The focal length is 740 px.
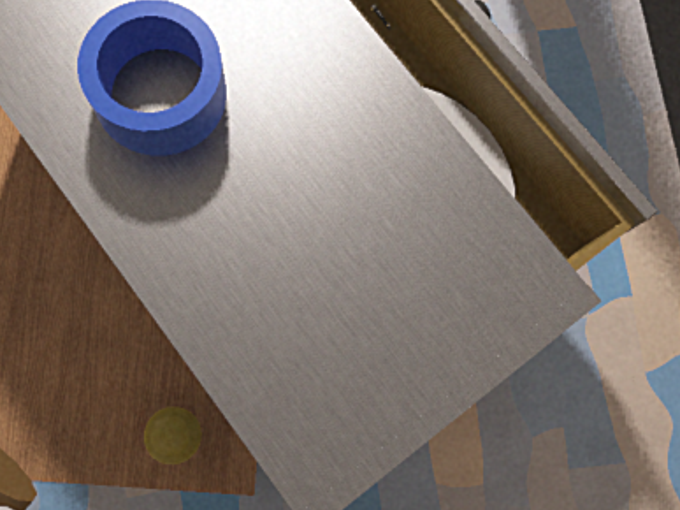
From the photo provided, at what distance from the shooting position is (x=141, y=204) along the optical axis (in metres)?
0.555

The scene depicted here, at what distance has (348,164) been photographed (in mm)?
576

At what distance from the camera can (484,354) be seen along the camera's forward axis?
1.799ft

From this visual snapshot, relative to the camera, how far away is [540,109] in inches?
24.99

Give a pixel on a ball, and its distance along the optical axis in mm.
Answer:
(173, 435), 701 mm

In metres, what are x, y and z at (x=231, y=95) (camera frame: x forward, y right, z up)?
(0.582, -0.086, 0.125)

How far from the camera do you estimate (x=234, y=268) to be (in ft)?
1.801

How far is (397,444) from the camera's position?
527 millimetres

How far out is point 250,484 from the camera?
0.750 m

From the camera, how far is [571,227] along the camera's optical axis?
0.695 metres
